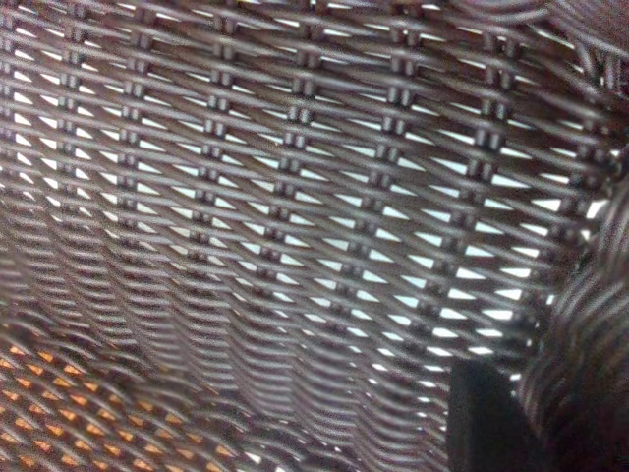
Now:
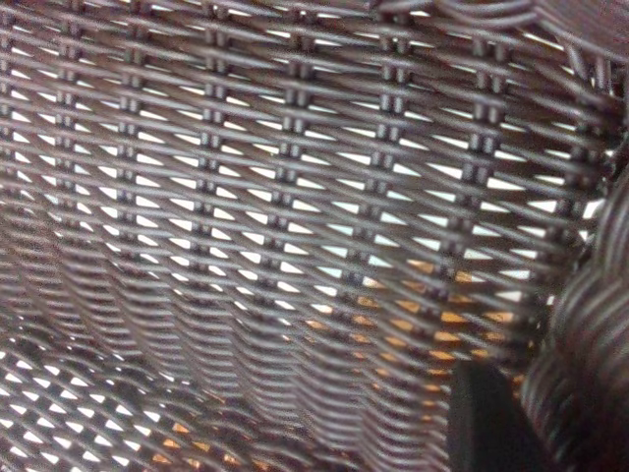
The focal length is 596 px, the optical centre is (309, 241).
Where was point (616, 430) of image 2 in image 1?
on the gripper
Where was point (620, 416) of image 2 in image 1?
on the gripper
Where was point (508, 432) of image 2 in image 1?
on the gripper
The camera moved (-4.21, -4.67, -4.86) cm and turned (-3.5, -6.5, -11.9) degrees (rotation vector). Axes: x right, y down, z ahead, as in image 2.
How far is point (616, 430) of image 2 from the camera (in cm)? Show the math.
Match in image 1: it moves with the camera, so can't triangulate
Depth ≈ 11.7 cm
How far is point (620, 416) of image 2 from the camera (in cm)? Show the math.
Match in image 1: it moves with the camera, so can't triangulate
Depth ≈ 11.6 cm
